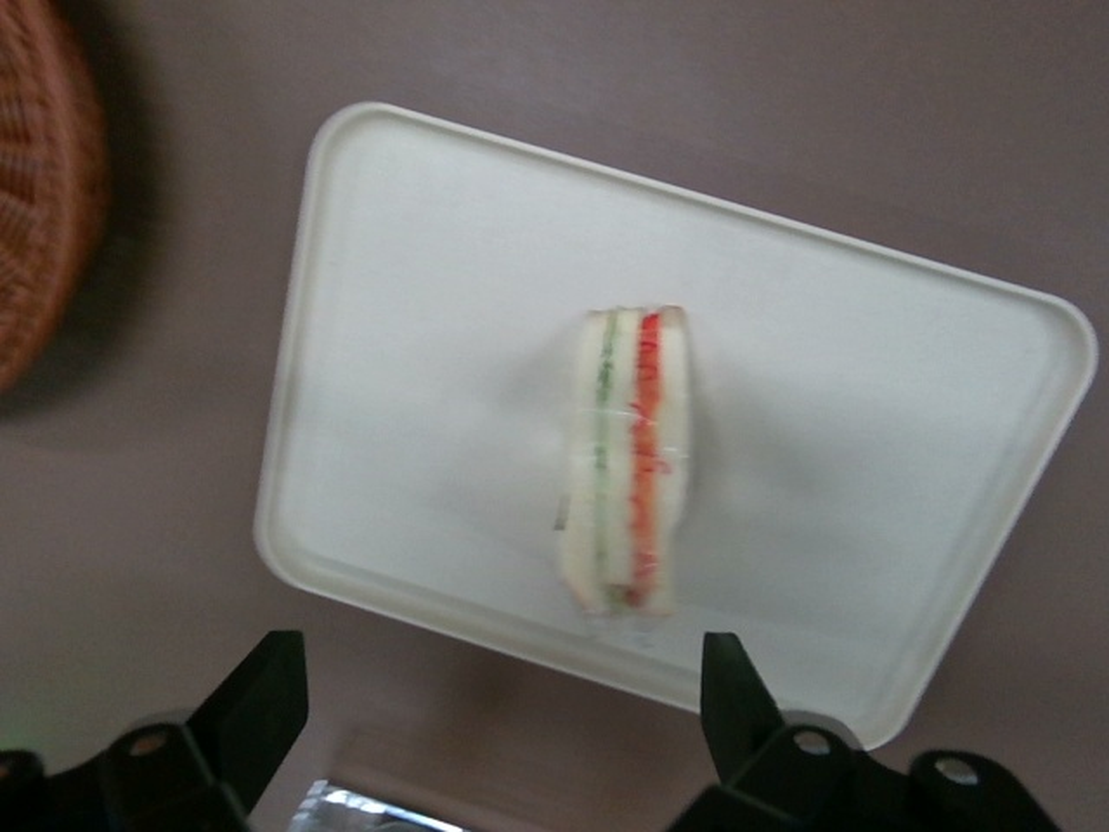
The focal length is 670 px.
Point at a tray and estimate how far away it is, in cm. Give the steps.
Location: (888, 397)
Edge pixels: (284, 333), (1002, 541)
Apparent size = √((1002 − 284)² + (541 − 333)²) = 748 px
Actual size ≈ 38.7 cm
Distance from the camera = focal length × actual size ÷ apparent size = 670 × 38.7 ÷ 748 = 34.7 cm
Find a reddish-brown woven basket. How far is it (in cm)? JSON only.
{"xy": [52, 117], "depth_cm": 28.1}
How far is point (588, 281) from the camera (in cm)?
33.0
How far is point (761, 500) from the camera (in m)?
0.349
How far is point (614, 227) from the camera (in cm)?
32.1
